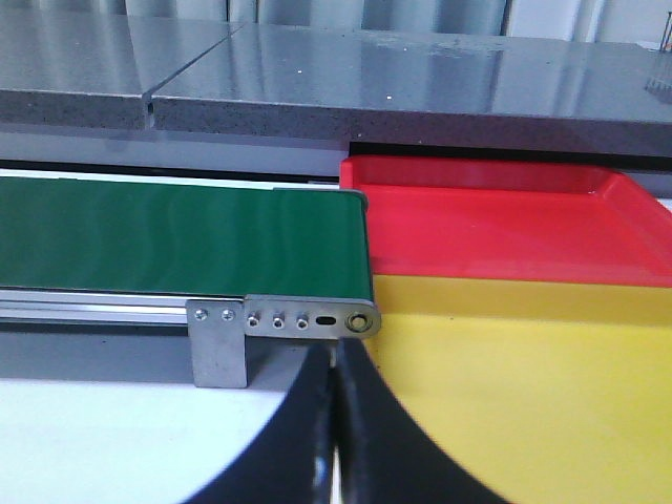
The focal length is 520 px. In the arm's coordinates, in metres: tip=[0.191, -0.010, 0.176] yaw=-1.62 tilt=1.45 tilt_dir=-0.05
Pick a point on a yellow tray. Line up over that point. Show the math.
Yellow tray: pixel (538, 382)
Going straight down, the gripper lands: below the picture
Gap right in the picture: about 0.133 m
Gap up in the picture: about 0.173 m
Picture right, in the arm's axes = (cos(yaw), sin(yaw)) = (cos(-1.62), sin(-1.62)) = (-0.049, -0.999)
Picture up, in the arm's axes = (-sin(yaw), cos(yaw)) = (0.999, -0.049)
Move = gap right * picture right + gap up * picture up = 0.133 * (-0.049, -0.999) + 0.173 * (0.999, -0.049) = (0.166, -0.141) m
Goal = tip + move = (0.191, -0.010) + (0.166, -0.141) = (0.357, -0.151) m
Distance to move = sqrt(0.166^2 + (-0.141)^2) = 0.218 m
Lined up already (within 0.02 m)? 0.218 >= 0.02, so no
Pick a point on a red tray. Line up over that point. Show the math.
Red tray: pixel (446, 217)
Going straight down, the gripper lands: below the picture
Gap right in the picture: about 0.116 m
Gap up in the picture: about 0.407 m
Picture right, in the arm's axes = (cos(yaw), sin(yaw)) = (cos(-1.62), sin(-1.62)) = (-0.049, -0.999)
Picture up, in the arm's axes = (-sin(yaw), cos(yaw)) = (0.999, -0.049)
Move = gap right * picture right + gap up * picture up = 0.116 * (-0.049, -0.999) + 0.407 * (0.999, -0.049) = (0.401, -0.136) m
Goal = tip + move = (0.191, -0.010) + (0.401, -0.136) = (0.592, -0.146) m
Distance to move = sqrt(0.401^2 + (-0.136)^2) = 0.423 m
Lined up already (within 0.02 m)? 0.423 >= 0.02, so no
